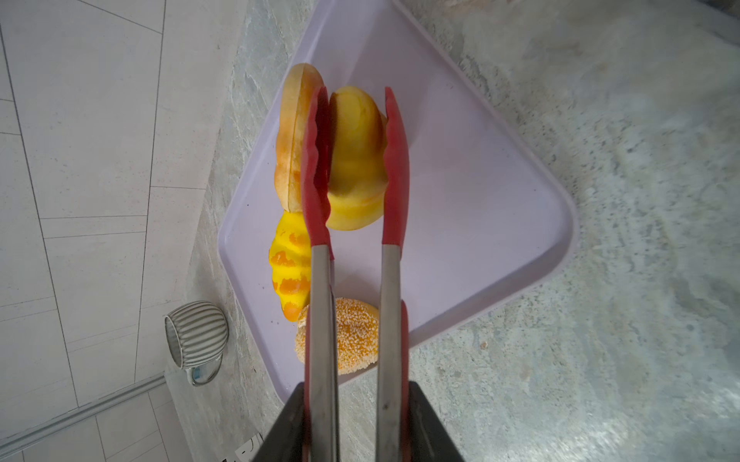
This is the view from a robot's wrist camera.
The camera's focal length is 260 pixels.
The point at (x=288, y=57) lies at a distance from the striped croissant at (x=290, y=264) of about 20.5 cm.
From the viewpoint of this photo, the point at (x=573, y=347) is 15.3 cm away.
The direct distance between the point at (x=558, y=402) and the lilac tray at (x=480, y=200) works out to 12.7 cm.
Given the point at (x=558, y=402) and the striped grey cup at (x=195, y=332), the farther one from the lens is the striped grey cup at (x=195, y=332).
By my estimate, the point at (x=131, y=43) is 29.6 cm from the camera.
Relative to the sesame bun at (x=352, y=336), the point at (x=288, y=57) is further back by 6.6 cm.
Checking the striped croissant at (x=290, y=264) against the lilac tray at (x=480, y=200), the farther from the camera turns out to be the striped croissant.
The distance separating the striped grey cup at (x=195, y=332) and the point at (x=347, y=380) is roughly 28.8 cm.
